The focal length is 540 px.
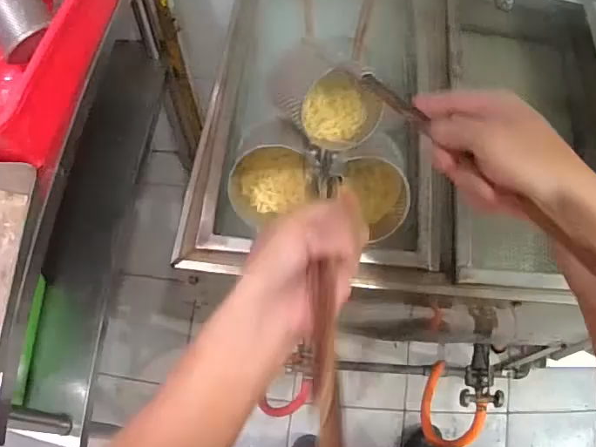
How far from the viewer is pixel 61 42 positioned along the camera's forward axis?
0.624 meters

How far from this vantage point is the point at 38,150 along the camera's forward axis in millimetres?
637

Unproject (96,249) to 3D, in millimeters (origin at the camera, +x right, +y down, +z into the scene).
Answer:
(-363, 49, 926)

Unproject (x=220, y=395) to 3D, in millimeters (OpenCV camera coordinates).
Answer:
(-52, 117, 351)

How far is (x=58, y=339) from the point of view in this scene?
2.849 ft

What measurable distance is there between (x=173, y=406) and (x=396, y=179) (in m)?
0.392

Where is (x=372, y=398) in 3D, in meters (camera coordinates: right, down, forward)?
(0.194, 0.453, 1.335)

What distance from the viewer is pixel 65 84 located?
0.668 metres

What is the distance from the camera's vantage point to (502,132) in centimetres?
31.3

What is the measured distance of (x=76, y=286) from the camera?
902 millimetres

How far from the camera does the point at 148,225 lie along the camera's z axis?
1.586m

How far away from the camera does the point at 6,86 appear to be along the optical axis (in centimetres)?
73.2

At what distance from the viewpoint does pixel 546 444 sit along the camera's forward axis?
133.8 cm
